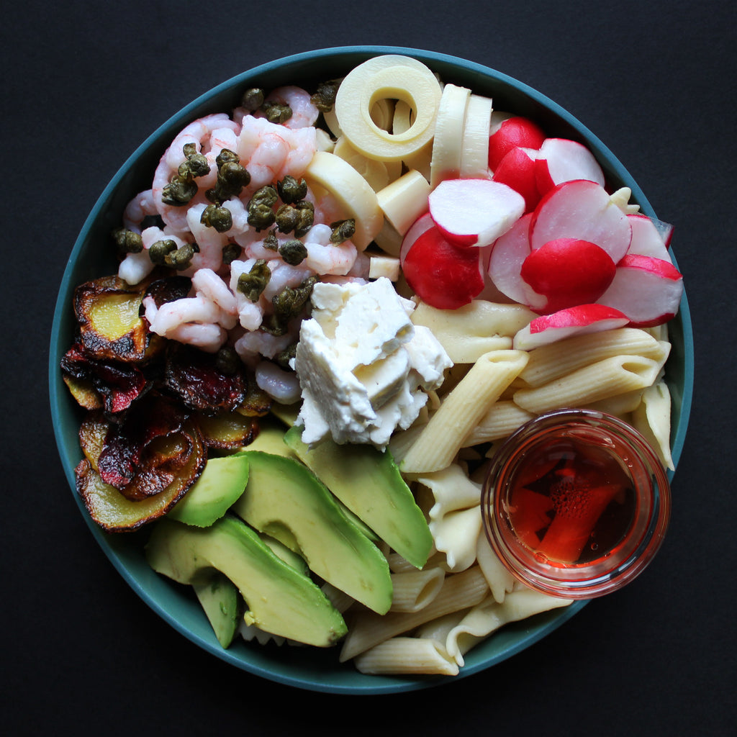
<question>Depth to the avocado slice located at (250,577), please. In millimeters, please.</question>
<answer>Depth: 306 mm.</answer>
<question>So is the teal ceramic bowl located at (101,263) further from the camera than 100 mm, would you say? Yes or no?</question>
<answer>Yes.</answer>
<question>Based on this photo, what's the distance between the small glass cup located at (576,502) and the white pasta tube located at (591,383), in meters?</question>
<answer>They're about 0.039 m apart.</answer>
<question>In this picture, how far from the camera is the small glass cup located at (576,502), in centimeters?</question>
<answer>31.1 cm.</answer>
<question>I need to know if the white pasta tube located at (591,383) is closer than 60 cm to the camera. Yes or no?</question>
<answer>Yes.</answer>
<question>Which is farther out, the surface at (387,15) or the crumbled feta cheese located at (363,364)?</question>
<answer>the surface at (387,15)</answer>
